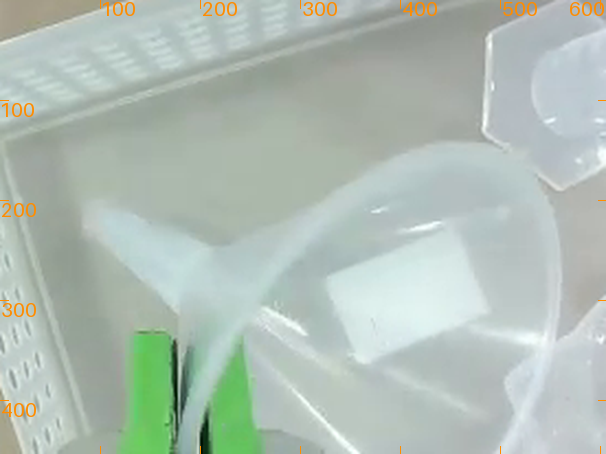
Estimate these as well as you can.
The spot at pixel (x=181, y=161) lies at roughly 268 millimeters from the camera.
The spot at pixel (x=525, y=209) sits 275 millimeters from the camera.
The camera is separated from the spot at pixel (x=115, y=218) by 268 millimeters.
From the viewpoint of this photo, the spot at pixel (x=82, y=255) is 269 millimeters away.
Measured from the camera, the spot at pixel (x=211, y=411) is 122 millimeters away.
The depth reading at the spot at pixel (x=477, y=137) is 272 millimeters.
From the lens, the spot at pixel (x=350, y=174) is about 271 millimeters away.
